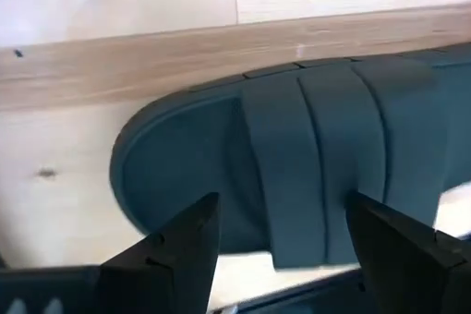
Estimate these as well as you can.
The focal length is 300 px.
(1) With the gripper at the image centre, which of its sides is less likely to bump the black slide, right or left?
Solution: Left
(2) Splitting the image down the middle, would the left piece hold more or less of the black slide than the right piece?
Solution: Less
